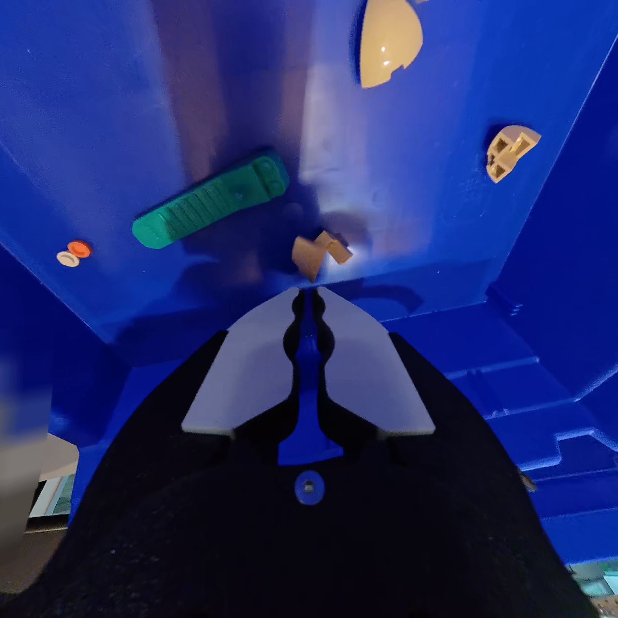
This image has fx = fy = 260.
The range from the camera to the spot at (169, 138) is 99 mm.
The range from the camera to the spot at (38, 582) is 41 mm.
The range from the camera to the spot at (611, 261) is 115 mm.
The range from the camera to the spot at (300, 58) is 89 mm.
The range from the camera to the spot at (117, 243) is 123 mm.
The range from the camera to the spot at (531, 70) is 100 mm.
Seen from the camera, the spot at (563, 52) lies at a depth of 98 mm.
